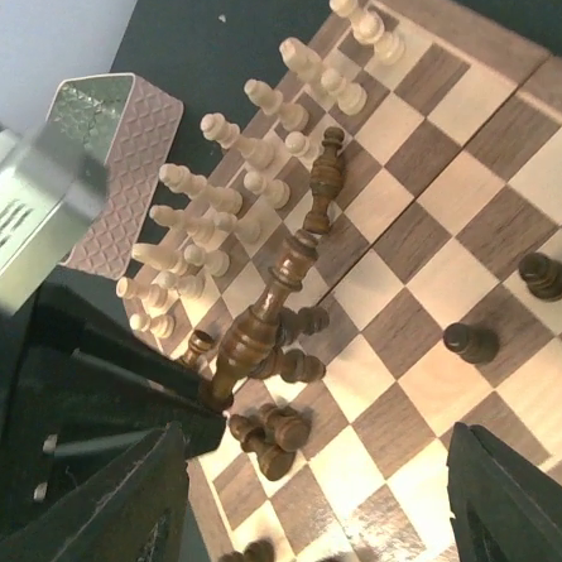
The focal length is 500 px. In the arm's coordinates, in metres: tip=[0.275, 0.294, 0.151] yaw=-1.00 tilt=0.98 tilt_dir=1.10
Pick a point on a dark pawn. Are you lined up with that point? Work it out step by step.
Dark pawn: at (548, 278)
Spot straight below the gripper: (506, 454)
Offset right in the image: about 0.029 m
Offset up in the image: about 0.056 m
Image right, in the arm's axes = (cos(yaw), sin(yaw)) = (cos(-1.00), sin(-1.00)) = (0.540, -0.841)
Image up, in the arm's axes = (-sin(yaw), cos(yaw)) = (0.841, 0.540)
Move = offset right * image right + offset up * image up = 0.029 * (0.540, -0.841) + 0.056 * (0.841, 0.540) = (0.063, 0.006) m
Target = tip + move = (0.275, 0.294) + (0.063, 0.006) = (0.338, 0.300) m
Distance to move = sqrt(0.063^2 + 0.006^2) = 0.063 m
Lined up (within 0.02 m)? 0.063 >= 0.02, so no
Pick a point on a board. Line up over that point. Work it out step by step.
Board: at (475, 172)
Spot straight below the gripper: (506, 454)
Offset right in the image: about 0.003 m
Offset up in the image: about 0.117 m
Image right, in the arm's axes = (cos(yaw), sin(yaw)) = (cos(-1.00), sin(-1.00)) = (0.540, -0.841)
Image up, in the arm's axes = (-sin(yaw), cos(yaw)) = (0.841, 0.540)
Move = offset right * image right + offset up * image up = 0.003 * (0.540, -0.841) + 0.117 * (0.841, 0.540) = (0.100, 0.061) m
Target = tip + move = (0.275, 0.294) + (0.100, 0.061) = (0.375, 0.355) m
Distance to move = sqrt(0.100^2 + 0.061^2) = 0.117 m
Lined up before moving (within 0.02 m)? 0.117 >= 0.02, so no
